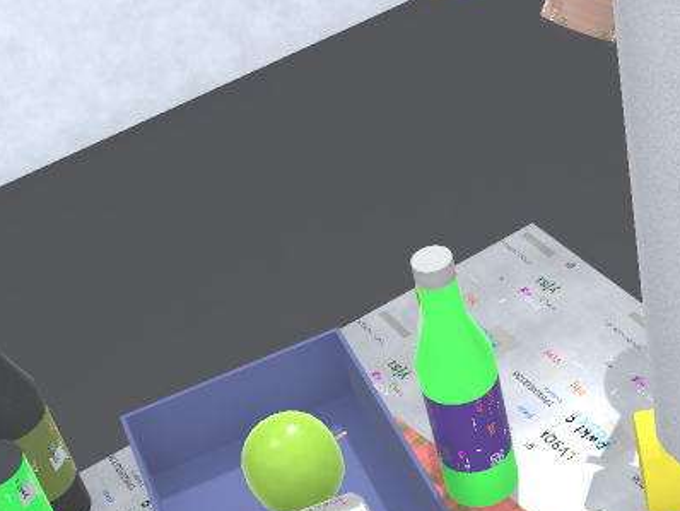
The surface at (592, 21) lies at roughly 115.5 centimeters from the camera.
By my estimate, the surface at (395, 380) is 129.8 centimeters from the camera.
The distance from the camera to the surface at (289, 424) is 110.6 centimeters.
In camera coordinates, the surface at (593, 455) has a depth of 117.6 centimeters.
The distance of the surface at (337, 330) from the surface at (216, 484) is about 16.7 centimeters.
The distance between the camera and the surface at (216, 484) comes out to 123.9 centimeters.
